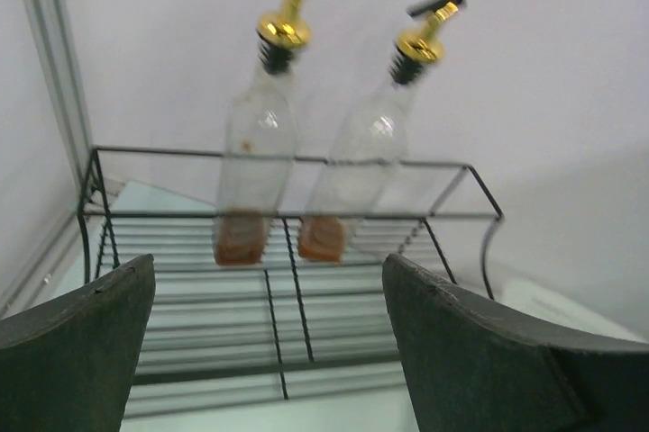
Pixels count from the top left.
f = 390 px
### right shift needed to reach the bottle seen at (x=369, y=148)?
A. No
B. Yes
B. Yes

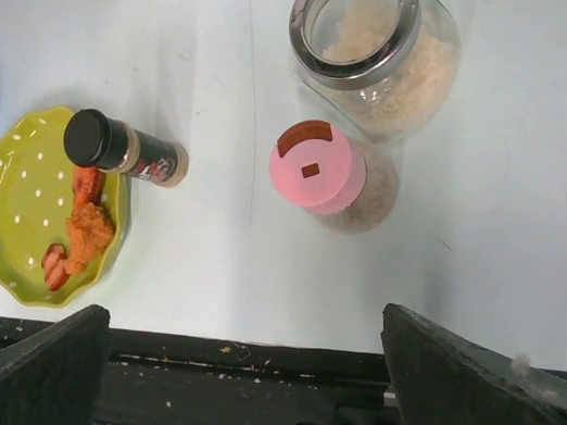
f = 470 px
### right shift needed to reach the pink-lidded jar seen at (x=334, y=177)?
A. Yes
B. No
A. Yes

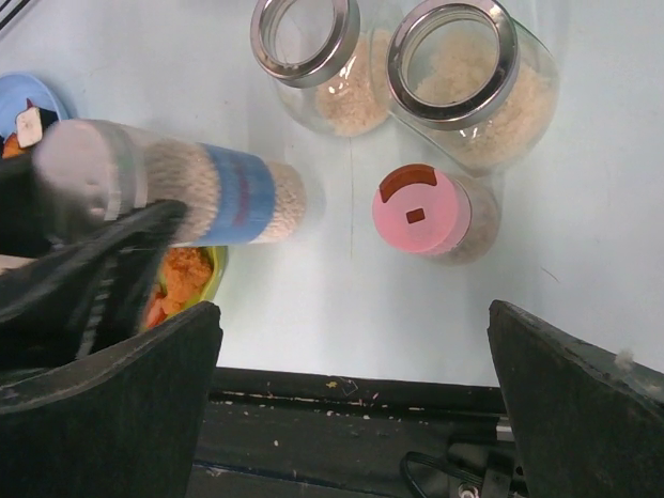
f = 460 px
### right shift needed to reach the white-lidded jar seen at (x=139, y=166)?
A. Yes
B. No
B. No

